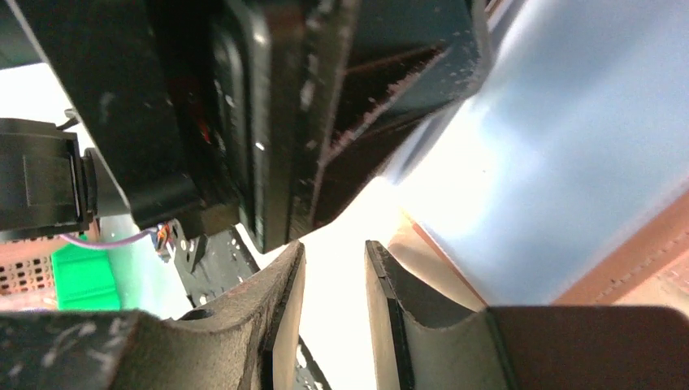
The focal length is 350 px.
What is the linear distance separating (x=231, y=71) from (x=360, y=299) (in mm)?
145

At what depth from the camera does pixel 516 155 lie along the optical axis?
10.8 cm

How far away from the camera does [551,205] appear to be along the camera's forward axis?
10.2cm

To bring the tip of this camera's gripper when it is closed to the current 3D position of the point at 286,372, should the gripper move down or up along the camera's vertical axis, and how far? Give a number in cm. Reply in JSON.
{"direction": "down", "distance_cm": 2.8}

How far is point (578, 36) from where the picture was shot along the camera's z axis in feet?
0.305

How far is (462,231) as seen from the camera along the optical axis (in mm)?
125

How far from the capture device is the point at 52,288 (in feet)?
1.957

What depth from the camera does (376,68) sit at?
0.068 metres

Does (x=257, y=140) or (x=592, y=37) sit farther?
(x=592, y=37)

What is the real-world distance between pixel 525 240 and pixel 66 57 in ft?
0.379

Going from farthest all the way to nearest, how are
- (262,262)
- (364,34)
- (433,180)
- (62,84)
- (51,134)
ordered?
1. (51,134)
2. (262,262)
3. (433,180)
4. (364,34)
5. (62,84)

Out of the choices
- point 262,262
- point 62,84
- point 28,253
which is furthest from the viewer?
point 28,253

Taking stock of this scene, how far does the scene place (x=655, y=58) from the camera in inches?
3.25

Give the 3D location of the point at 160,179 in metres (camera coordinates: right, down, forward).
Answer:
(-0.028, -0.003, 0.053)

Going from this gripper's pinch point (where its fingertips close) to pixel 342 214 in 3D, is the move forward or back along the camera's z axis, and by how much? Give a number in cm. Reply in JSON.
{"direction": "forward", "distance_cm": 2.2}

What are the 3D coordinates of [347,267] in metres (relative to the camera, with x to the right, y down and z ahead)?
(0.001, 0.034, 0.172)

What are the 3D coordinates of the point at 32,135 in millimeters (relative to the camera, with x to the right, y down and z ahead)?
(-229, -46, 254)

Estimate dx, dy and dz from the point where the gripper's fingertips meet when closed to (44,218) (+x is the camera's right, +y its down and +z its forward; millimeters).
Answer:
(-216, -5, 105)

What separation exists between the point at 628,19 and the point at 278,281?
11.1 cm

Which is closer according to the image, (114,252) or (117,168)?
(117,168)

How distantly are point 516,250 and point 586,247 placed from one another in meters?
0.019

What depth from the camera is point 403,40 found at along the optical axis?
2.61 inches

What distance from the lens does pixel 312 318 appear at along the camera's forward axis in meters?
0.200

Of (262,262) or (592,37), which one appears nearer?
(592,37)

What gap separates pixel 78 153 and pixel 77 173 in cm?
1.7

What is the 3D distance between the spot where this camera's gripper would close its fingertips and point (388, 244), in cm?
2.3

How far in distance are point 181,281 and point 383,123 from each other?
1.041ft
